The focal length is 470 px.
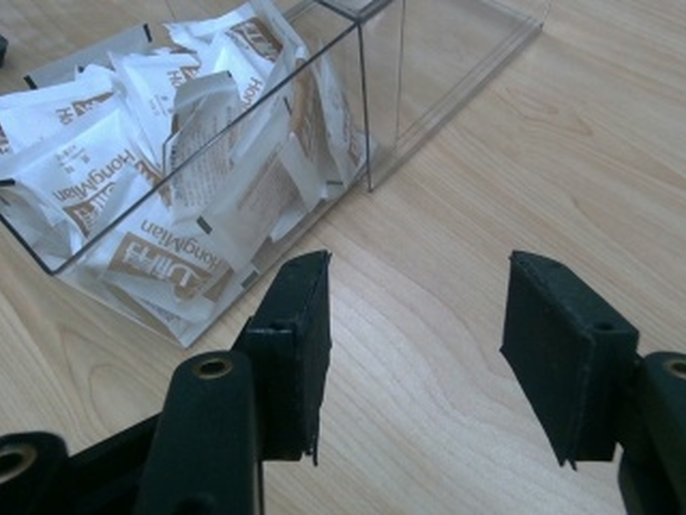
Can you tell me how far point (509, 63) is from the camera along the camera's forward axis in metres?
0.303

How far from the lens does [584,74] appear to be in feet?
0.961

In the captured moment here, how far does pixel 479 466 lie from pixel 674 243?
0.157m

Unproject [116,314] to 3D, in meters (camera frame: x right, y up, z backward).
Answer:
(-0.114, -0.029, -0.246)

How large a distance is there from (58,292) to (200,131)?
5.02 inches

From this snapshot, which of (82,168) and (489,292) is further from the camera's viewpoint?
(489,292)

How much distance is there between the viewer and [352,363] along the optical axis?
8.75 inches

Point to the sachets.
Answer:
[155, 138]

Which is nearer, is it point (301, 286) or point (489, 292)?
point (301, 286)

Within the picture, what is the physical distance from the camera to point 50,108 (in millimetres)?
221

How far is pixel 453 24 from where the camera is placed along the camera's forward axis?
1.061 feet

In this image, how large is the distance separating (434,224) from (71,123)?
0.173 metres

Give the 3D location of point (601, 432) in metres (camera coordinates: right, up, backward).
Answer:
(0.042, -0.028, -0.072)

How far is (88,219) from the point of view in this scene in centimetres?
19.3

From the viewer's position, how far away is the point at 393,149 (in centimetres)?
27.2

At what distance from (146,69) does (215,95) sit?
57 mm

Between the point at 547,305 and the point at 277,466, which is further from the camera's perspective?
the point at 277,466

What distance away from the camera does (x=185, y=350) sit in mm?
233
